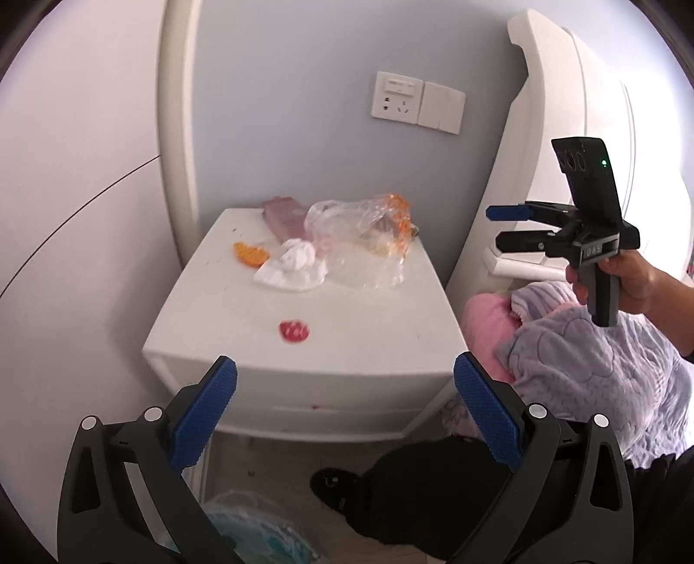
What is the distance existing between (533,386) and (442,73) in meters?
0.493

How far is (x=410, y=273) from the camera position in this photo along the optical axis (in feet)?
1.277

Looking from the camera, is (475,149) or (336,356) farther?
(475,149)

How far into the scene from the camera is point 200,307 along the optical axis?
0.279 m

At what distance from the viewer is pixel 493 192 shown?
0.417m

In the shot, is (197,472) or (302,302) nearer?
(302,302)

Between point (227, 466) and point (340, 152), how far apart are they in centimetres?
76.6

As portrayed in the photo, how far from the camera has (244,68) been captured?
0.989ft

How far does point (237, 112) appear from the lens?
357 millimetres

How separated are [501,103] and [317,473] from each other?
91.0 cm

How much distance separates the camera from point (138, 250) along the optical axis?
0.345 metres

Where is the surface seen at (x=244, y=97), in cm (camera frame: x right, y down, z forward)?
(-16.4, -30.4, 34.0)

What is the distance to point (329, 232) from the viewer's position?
355mm

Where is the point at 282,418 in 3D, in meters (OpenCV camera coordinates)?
(-0.091, 0.197, 0.347)

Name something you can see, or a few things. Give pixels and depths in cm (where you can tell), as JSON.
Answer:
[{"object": "white headboard", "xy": [564, 129]}, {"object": "white nightstand", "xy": [347, 342], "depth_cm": 27.8}, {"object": "crumpled white tissue", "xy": [295, 264], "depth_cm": 32.8}, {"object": "small red wrapper", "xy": [294, 332], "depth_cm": 27.5}, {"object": "orange peel", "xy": [249, 254], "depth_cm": 35.7}, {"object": "lined trash bin", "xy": [256, 533]}]

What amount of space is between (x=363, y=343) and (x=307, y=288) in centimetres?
9.9

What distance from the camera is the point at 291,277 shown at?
0.327 m

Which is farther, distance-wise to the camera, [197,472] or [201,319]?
[197,472]
